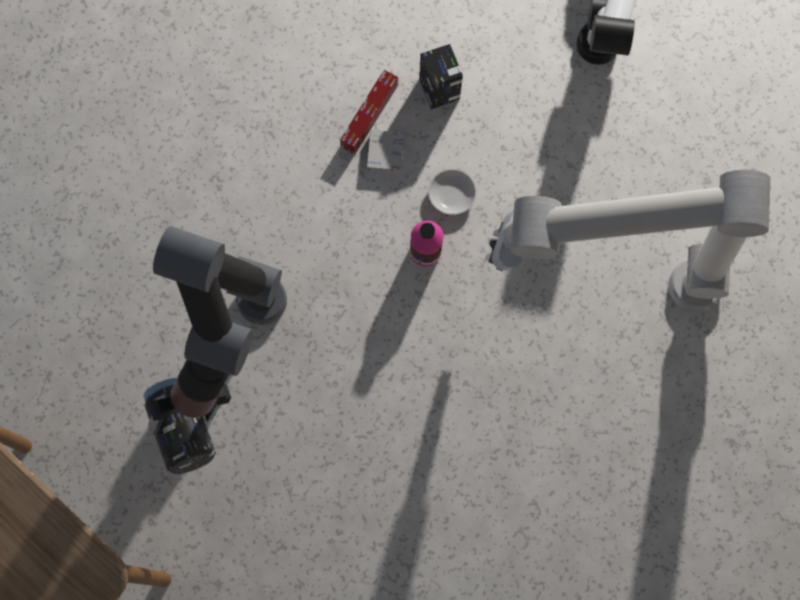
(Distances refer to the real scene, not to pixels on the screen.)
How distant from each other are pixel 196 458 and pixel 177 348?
0.44 metres

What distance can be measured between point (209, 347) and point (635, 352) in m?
0.99

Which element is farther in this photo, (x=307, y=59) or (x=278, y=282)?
(x=307, y=59)

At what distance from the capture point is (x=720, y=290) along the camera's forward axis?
244.9cm

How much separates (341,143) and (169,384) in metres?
0.69

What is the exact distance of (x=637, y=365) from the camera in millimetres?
2564

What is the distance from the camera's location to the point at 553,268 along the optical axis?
261.0 cm

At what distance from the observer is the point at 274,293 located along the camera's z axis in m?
2.45

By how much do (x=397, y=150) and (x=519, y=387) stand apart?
543mm

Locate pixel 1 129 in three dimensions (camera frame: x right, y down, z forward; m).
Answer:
(-0.825, -0.353, 2.674)

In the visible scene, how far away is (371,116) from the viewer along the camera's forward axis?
2637 mm

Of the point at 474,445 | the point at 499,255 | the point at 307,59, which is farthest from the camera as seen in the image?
the point at 307,59

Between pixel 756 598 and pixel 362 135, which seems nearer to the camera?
pixel 756 598

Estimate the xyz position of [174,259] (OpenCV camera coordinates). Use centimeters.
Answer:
(-32.4, -5.8, 185.6)

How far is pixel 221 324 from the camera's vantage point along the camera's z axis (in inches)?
75.94

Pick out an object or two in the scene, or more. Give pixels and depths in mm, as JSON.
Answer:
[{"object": "bowl", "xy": [452, 191], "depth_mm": 2644}, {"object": "jar", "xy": [180, 434], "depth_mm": 2168}]

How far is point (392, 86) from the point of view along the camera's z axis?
2653mm

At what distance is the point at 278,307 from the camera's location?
2552mm
